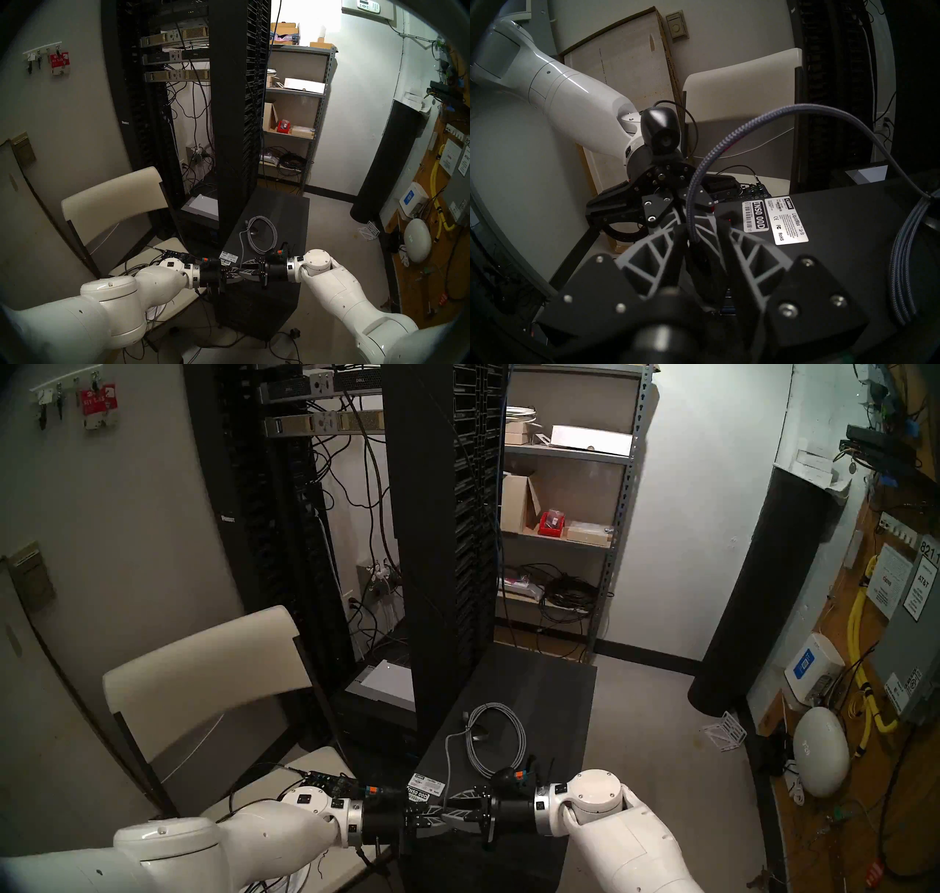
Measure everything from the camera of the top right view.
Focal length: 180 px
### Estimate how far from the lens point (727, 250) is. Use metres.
0.095

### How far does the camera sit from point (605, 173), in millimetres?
982

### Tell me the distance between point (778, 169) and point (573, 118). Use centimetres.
105.5

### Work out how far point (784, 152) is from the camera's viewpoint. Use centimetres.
101.8

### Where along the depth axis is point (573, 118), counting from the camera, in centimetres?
22.3

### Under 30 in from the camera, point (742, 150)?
no

